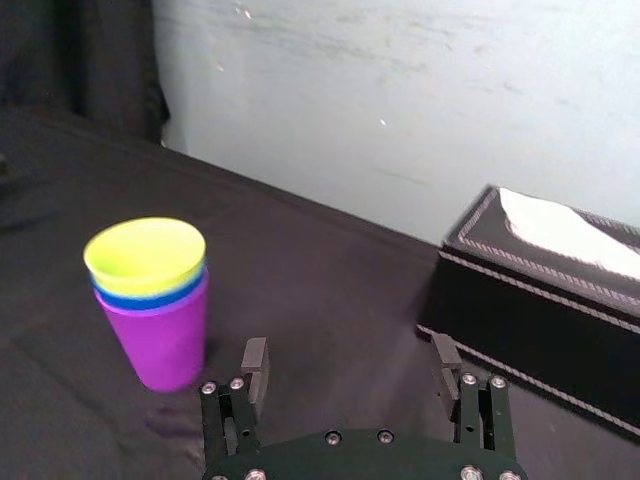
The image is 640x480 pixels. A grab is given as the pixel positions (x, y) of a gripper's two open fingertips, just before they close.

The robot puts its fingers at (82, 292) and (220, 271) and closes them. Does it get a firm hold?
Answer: Yes

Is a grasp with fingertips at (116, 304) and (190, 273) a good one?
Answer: No

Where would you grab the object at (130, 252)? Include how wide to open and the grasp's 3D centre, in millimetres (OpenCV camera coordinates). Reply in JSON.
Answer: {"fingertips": [[76, 302], [223, 271]], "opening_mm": 85, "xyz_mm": [-104, 24, 241]}

